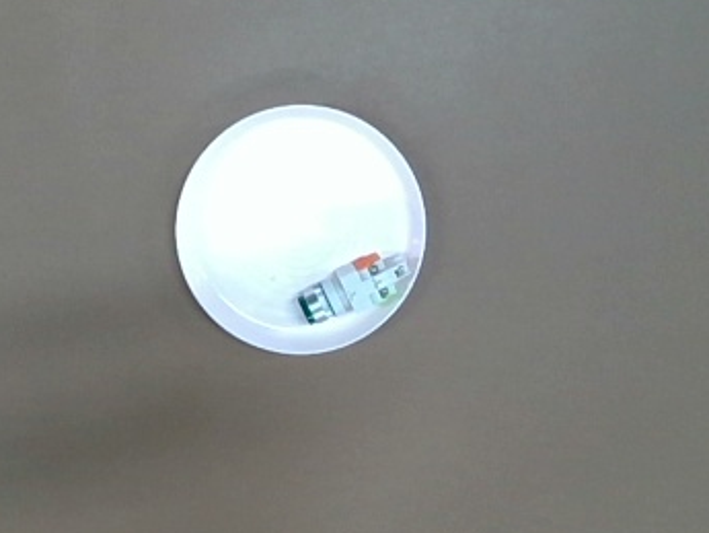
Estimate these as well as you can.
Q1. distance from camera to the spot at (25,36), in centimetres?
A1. 56.3 cm or so.

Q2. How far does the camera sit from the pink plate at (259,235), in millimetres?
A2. 597 mm.

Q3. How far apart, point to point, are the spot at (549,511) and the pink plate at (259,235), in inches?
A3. Just about 12.7 in.

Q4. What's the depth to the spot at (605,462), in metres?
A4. Looks like 0.658 m.

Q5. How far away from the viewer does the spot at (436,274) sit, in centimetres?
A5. It's roughly 62.1 cm from the lens.

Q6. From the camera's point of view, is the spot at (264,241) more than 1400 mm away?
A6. No

